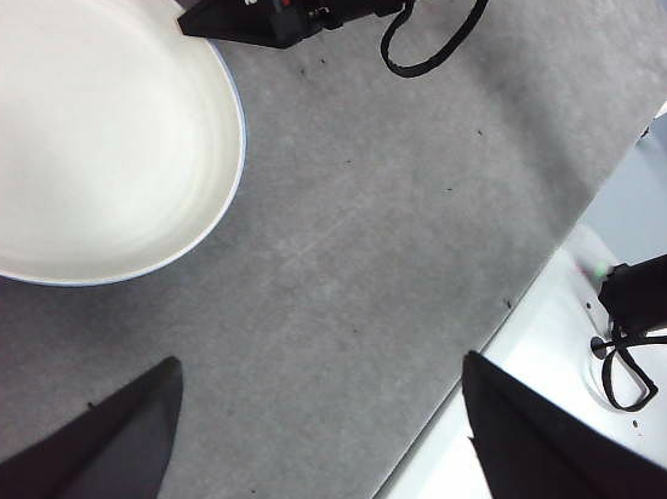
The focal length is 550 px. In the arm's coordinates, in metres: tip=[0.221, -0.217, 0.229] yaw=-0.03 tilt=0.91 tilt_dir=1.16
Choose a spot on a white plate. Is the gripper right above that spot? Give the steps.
White plate: pixel (61, 116)
Spot straight below the gripper: (158, 452)
Error right in the picture ≈ -0.079 m
Error up in the picture ≈ 0.163 m
Picture right, in the arm's axes = (cos(yaw), sin(yaw)) = (cos(-0.03), sin(-0.03)) = (1.000, -0.030)
Picture up, in the arm's axes = (-sin(yaw), cos(yaw)) = (0.030, 1.000)
Move = error right · picture right + error up · picture up = -0.079 · (1.000, -0.030) + 0.163 · (0.030, 1.000) = (-0.074, 0.165) m
Target = tip + move = (0.221, -0.217) + (-0.074, 0.165) = (0.147, -0.052) m
Distance to move = √((-0.074)² + 0.165²) = 0.181 m
Lined up (within 0.02 m)? 0.181 ≥ 0.02, so no
